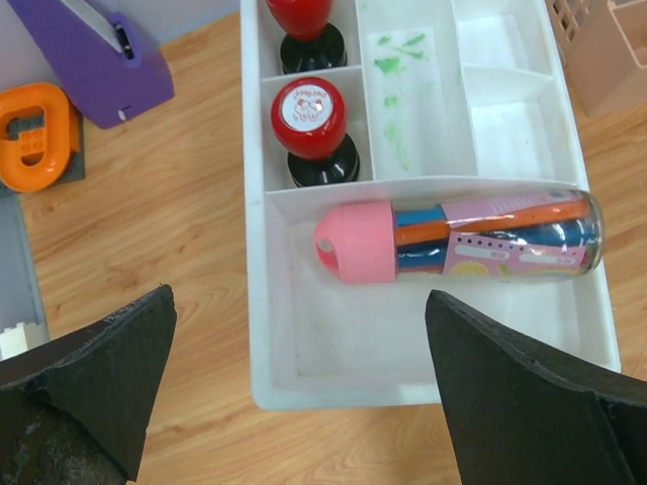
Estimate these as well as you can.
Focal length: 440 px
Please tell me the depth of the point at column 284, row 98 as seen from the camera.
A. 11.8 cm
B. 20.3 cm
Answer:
B. 20.3 cm
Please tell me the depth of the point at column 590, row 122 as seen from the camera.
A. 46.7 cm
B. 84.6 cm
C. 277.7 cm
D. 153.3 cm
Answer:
A. 46.7 cm
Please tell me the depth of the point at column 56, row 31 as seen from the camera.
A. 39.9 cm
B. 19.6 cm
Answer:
A. 39.9 cm
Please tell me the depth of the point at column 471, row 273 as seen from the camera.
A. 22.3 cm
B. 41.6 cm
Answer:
A. 22.3 cm
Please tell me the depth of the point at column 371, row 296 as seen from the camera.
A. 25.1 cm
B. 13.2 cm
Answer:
A. 25.1 cm
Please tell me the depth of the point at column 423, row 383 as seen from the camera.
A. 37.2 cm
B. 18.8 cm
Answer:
B. 18.8 cm
